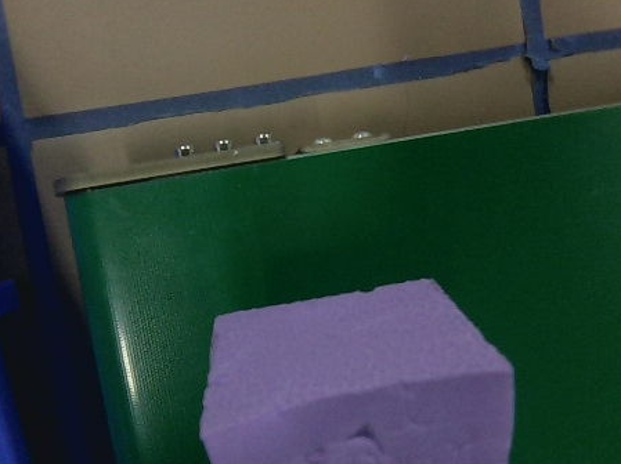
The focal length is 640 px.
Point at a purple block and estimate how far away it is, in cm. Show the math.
Location: (356, 446)
Endpoints: (201, 435), (512, 435)
Span in the image = 512 - 201 = 311 px
Actual span ≈ 6.4 cm
Distance from the camera = focal length × actual span / span in the image = 640 × 6.4 / 311 = 13.2 cm
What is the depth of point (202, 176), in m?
0.20
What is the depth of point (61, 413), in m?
0.27
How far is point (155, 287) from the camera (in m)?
0.20
